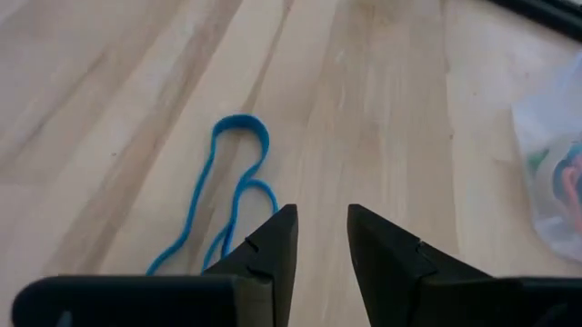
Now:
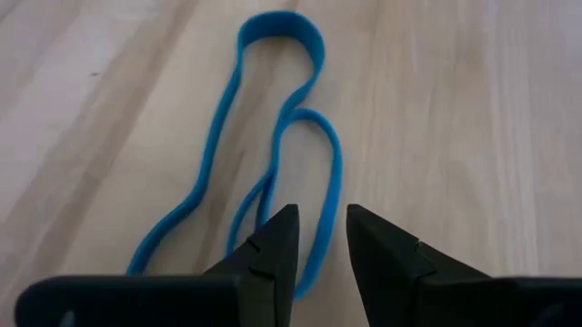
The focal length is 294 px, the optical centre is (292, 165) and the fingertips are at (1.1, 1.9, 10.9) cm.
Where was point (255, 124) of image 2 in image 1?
[222, 189]
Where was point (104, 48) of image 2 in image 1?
[119, 136]
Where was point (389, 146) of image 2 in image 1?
[311, 204]
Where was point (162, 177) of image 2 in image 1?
[159, 225]
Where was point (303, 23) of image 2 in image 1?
[256, 121]
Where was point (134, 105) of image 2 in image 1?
[140, 176]
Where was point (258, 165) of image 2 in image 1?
[224, 216]
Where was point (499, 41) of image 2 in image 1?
[390, 128]
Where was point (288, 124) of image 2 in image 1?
[245, 188]
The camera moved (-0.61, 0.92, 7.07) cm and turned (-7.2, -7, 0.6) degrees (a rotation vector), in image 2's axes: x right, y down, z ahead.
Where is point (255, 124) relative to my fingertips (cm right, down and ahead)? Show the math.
In image 1: (222, 189)
Lens distortion: small
Corrected for the turn = (222, 189) rotated by (7.2, 7, -0.6) degrees = (259, 152)
Shift in y = 152 − 124 = 28 px
Pixels from centre = 152 − 165 = -13 px
Depth = (focal length × move down − pixels from centre × move ahead) ÷ shift = (294 × 0.92 − (-13) × 7.07) ÷ 28 = (270.48 − (-91.91)) ÷ 28 = 362.39 ÷ 28 = 12.9 cm
Right of the camera = (x − centre x) × depth ÷ focal length = (255 − 292) × 12.9 ÷ 294 = -1.6 cm
Down from the camera = (y − centre y) × depth ÷ focal length = (124 − 165) × 12.9 ÷ 294 = -1.8 cm
From the fingertips = (right, down, depth) − fingertips = (-1.6, -1.8, 12.9) − (1.1, 1.9, 10.9) = (-2.7, -3.7, 2.0) cm
Between the fingers? no
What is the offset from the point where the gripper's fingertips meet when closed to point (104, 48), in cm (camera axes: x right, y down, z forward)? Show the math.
In image 1: (119, 136)
Lens distortion: small
Corrected for the turn = (119, 136) rotated by (7.2, 7, -0.6) degrees = (161, 103)
Shift in x = 161 − 104 = 57 px
Pixels from centre = 161 − 292 = -131 px
Depth = (focal length × move right − pixels from centre × move ahead) ÷ shift = (294 × (-0.61) − (-131) × 7.07) ÷ 57 = (-179.34 − (-926.17)) ÷ 57 = 746.83 ÷ 57 = 13.1 cm
Right of the camera ≈ -8.5 cm
Down from the camera ≈ -5.3 cm
From the fingertips = (right, down, depth) − fingertips = (-8.5, -5.3, 13.1) − (1.1, 1.9, 10.9) = (-9.6, -7.2, 2.2) cm
Between the fingers? no
